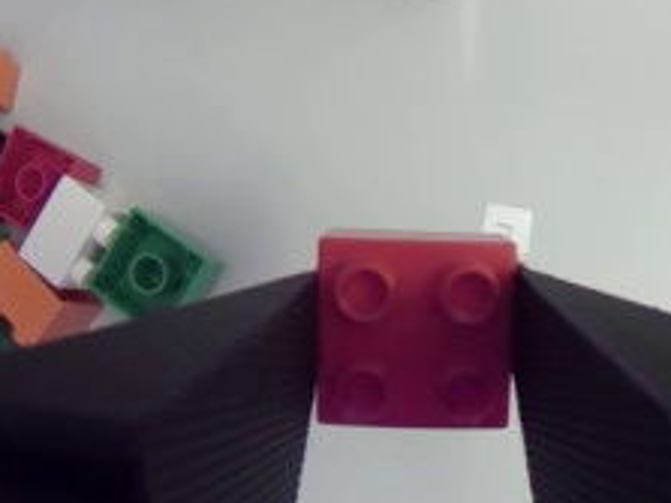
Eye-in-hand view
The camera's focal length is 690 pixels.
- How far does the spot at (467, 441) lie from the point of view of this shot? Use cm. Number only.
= 21.9
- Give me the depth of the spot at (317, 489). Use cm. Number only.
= 22.5
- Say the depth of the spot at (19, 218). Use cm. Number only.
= 22.3
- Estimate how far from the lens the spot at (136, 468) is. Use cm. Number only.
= 4.4
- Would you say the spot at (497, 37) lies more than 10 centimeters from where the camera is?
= yep
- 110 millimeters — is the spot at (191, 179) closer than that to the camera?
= nope
